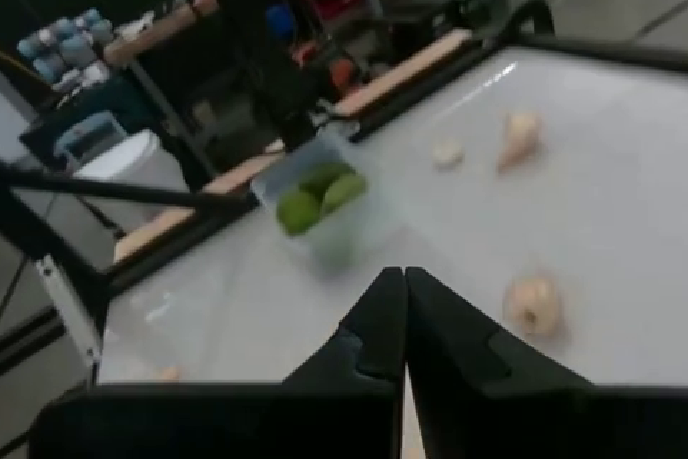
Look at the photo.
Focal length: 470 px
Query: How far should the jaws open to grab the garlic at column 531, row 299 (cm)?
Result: 3.6 cm.
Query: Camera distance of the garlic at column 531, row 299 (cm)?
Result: 31.8 cm.
